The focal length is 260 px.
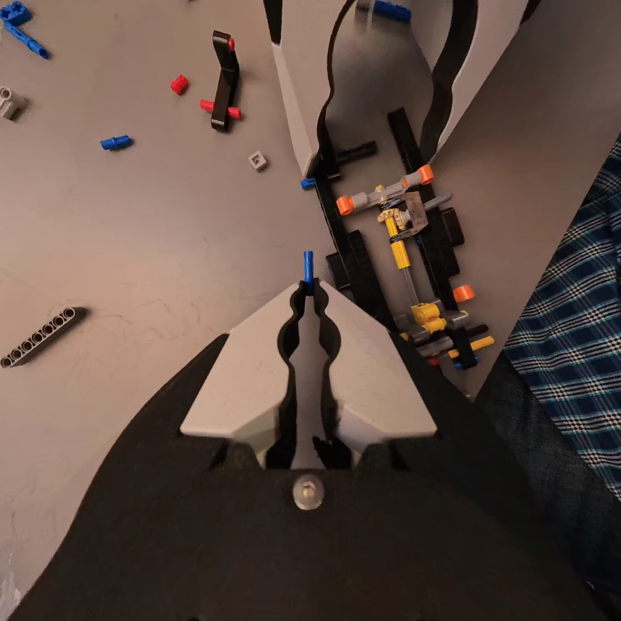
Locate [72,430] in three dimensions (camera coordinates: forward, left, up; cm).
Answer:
(16.7, 15.3, -7.7)

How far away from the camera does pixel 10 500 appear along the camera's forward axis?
168 mm

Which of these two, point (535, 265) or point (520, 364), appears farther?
point (520, 364)

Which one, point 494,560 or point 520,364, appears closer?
point 494,560

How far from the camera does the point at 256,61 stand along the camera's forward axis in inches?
6.24

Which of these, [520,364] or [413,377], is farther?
[520,364]

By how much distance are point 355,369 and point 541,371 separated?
17.8cm

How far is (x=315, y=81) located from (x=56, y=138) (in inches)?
6.51

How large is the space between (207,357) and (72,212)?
15.6 centimetres

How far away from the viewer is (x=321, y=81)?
0.106 meters

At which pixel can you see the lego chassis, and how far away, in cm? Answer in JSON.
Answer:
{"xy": [349, 255], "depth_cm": 15.7}

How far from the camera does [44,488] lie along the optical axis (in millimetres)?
168

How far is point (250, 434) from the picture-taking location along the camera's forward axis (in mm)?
65

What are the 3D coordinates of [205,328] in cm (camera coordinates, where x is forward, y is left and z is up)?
(16.6, 6.7, -1.1)

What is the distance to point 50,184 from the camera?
0.524 ft

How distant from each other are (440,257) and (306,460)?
0.154m

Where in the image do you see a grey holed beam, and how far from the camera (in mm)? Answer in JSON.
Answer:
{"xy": [43, 336], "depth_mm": 156}

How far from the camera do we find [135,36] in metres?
0.156

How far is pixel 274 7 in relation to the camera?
0.282ft

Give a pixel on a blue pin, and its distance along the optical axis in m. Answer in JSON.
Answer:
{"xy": [308, 265], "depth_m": 0.138}
